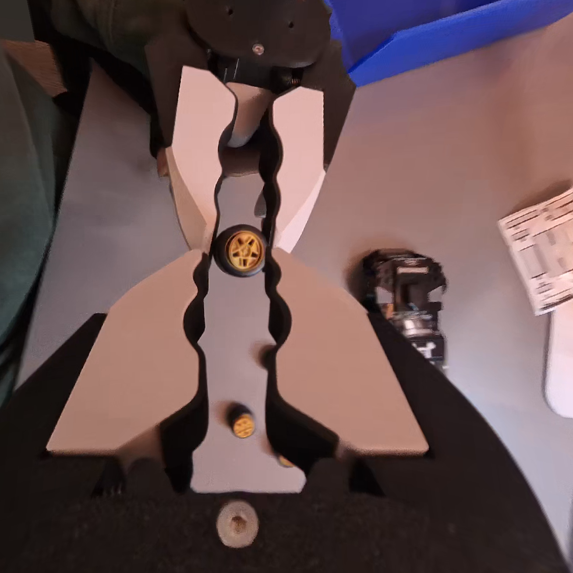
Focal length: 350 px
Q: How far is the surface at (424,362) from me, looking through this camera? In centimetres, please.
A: ~8.6 cm
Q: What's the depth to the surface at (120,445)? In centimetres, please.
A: ~6.0 cm
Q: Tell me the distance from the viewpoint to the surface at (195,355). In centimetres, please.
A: ~8.0 cm
